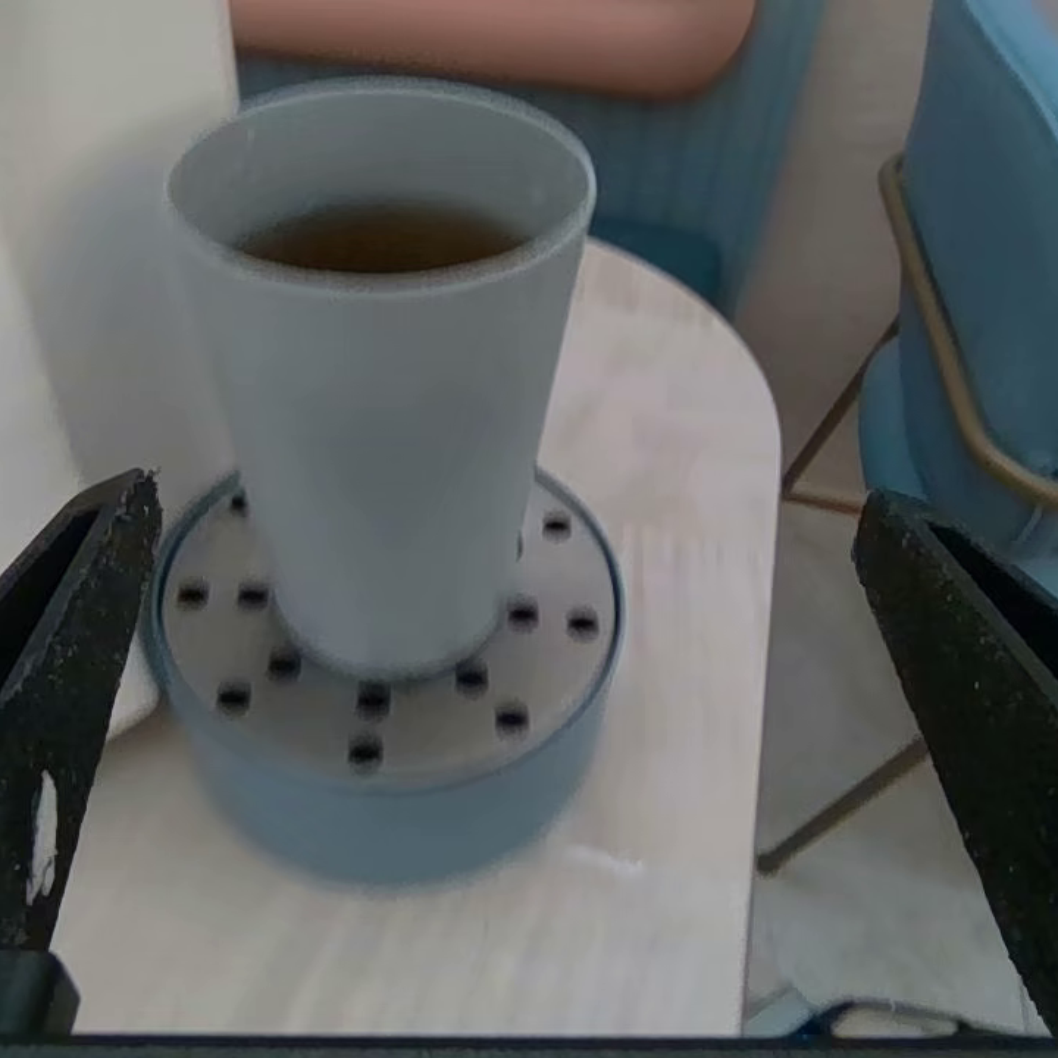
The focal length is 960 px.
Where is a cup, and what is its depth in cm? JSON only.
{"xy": [384, 369], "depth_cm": 16.1}
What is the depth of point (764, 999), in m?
0.942
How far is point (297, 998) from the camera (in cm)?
22.4
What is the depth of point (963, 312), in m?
0.731
